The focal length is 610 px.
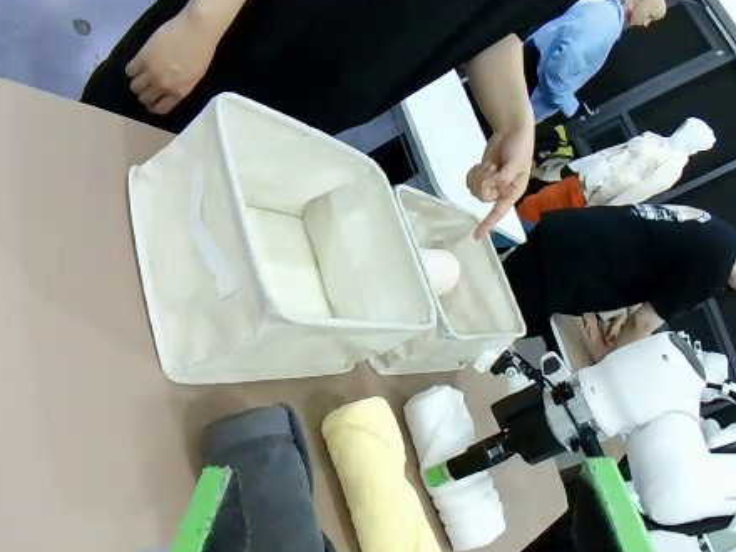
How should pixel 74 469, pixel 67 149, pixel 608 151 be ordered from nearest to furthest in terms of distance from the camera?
pixel 74 469 < pixel 67 149 < pixel 608 151

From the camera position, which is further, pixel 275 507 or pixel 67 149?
pixel 67 149

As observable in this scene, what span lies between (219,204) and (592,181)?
3.16 m

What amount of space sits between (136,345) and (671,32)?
5.66m

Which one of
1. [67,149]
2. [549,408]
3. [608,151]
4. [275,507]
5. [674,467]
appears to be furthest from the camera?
[608,151]

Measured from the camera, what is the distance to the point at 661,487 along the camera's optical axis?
1.844 ft

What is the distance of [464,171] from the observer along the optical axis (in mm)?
1523

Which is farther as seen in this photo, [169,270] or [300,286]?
[300,286]

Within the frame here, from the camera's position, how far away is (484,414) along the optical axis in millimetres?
968

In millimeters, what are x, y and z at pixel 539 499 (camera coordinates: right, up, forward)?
(307, -401, 1011)

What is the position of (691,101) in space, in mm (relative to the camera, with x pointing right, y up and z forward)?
(2742, 1539, 4543)

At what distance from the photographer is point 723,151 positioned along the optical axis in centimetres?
430.1

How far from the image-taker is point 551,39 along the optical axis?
2359mm

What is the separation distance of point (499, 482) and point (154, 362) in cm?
63.3

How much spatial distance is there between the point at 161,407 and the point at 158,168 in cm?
22.1

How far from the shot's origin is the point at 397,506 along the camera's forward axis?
56.6 centimetres

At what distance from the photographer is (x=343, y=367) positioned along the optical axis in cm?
68.0

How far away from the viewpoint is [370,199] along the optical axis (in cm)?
71.1

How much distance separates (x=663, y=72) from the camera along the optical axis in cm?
473.6

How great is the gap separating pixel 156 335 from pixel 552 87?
2.27 m

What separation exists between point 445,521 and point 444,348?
22.1 centimetres

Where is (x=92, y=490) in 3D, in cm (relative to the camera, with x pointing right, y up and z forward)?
(-19.9, -15.0, 38.4)

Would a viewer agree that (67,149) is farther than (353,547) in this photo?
No
